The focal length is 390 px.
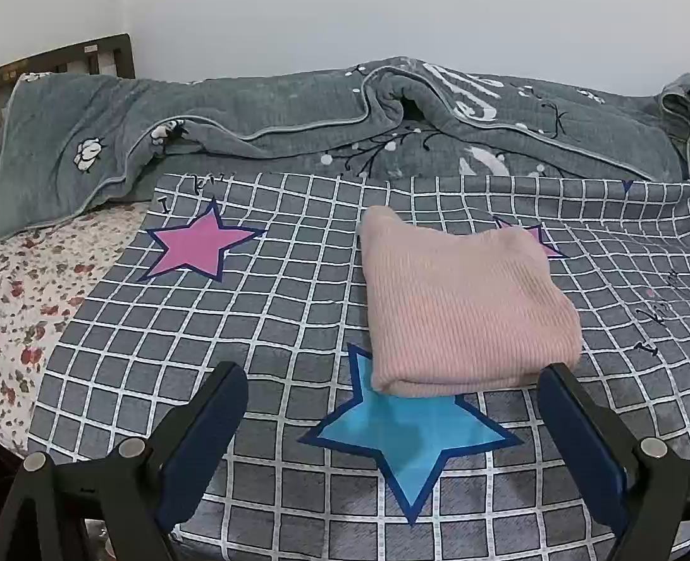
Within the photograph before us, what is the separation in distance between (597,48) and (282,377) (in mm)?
1068

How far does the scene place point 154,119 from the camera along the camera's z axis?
0.64m

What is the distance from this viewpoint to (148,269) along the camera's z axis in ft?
1.59

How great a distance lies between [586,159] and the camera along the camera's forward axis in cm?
57.1

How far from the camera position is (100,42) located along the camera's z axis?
813 millimetres

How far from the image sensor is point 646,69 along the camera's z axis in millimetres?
715

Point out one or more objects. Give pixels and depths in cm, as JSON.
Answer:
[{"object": "pink folded garment", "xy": [464, 308], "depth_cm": 33.2}, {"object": "grey quilt", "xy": [271, 130], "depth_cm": 63.0}, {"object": "grid-pattern sheet", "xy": [209, 327], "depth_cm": 39.5}, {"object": "blue star", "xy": [411, 433], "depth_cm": 29.5}]

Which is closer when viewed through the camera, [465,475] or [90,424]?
[465,475]

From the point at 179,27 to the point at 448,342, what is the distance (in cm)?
116.1

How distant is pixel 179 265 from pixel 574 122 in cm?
73.6

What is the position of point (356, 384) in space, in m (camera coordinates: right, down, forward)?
(0.009, 0.092, 0.335)

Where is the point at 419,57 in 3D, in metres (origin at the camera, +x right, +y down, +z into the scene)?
(0.179, -0.574, 0.871)

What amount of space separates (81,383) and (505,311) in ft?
1.43

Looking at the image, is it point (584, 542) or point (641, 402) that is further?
point (641, 402)

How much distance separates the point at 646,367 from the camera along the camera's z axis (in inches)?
12.13

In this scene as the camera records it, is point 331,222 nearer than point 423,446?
No

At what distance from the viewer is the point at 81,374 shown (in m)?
0.34

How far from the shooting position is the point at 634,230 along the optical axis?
0.55 meters
